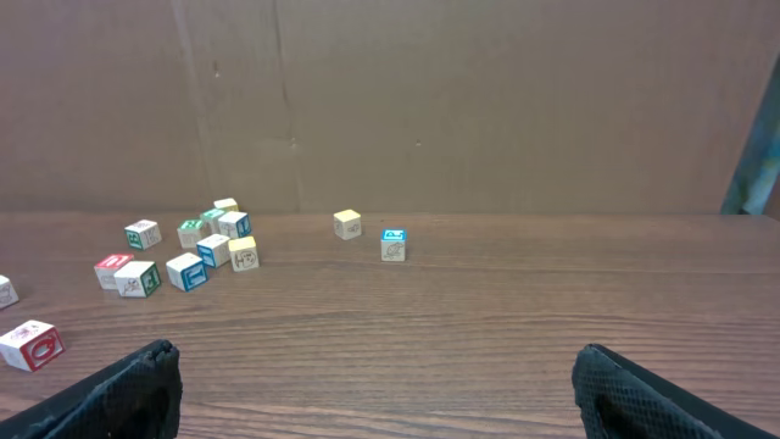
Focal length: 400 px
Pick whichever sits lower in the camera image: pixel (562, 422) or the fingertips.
pixel (562, 422)
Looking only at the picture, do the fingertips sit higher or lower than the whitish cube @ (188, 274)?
lower
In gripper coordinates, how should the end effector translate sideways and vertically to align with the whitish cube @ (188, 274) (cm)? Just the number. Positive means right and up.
[-23.1, -17.7]
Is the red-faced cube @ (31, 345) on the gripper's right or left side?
left
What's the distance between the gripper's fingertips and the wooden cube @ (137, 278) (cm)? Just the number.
44.0
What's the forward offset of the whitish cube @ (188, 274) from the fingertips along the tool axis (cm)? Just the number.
31.2
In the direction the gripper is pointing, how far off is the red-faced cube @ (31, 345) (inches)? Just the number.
7.5
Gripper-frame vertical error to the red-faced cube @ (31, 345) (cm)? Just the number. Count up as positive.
-17.2
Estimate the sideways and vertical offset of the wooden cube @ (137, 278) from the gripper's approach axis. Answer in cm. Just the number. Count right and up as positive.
[-27.9, -17.1]
